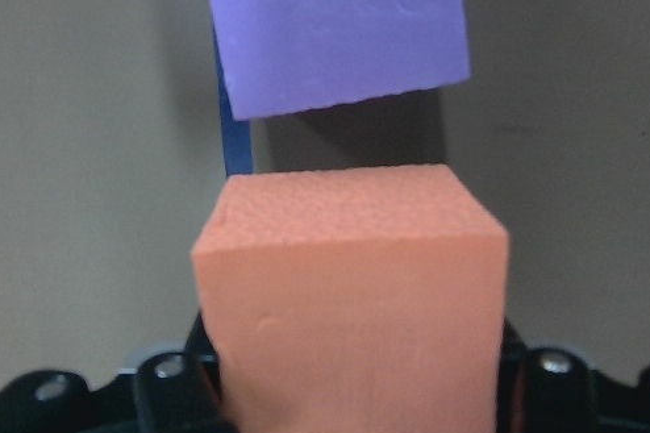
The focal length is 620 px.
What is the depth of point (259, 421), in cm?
8.6
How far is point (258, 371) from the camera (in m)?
0.11
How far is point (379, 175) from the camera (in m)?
0.16
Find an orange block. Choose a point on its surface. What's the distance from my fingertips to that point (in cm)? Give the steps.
Where the fingertips would meet: pixel (345, 305), depth ≈ 15.9 cm
Orange block: pixel (350, 286), depth ≈ 11.4 cm
Ahead = object depth - fingertip depth = 11.4 - 15.9 = -4.5 cm
Right of the fingertips ≈ -0.2 cm
Down from the fingertips ≈ -1.5 cm
Total distance = √(ahead² + right² + down²) = √((-4.5)² + (-0.2)² + (-1.5)²) = 4.7 cm
